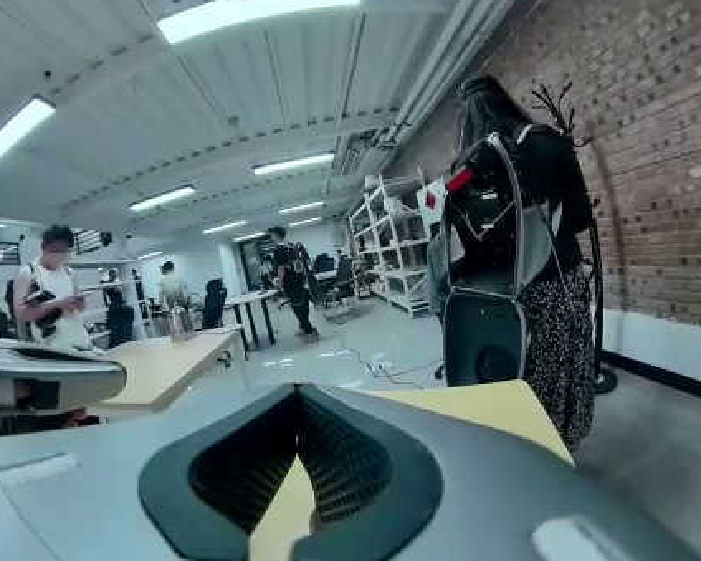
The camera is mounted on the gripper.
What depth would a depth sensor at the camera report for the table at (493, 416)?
Looks like 0.42 m.
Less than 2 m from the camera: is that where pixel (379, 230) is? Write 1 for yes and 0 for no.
0
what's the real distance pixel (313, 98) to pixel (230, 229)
Looks like 3.05 m.
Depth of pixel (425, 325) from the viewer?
3.08 m from the camera.
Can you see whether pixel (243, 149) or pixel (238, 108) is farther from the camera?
The farther one is pixel (243, 149).
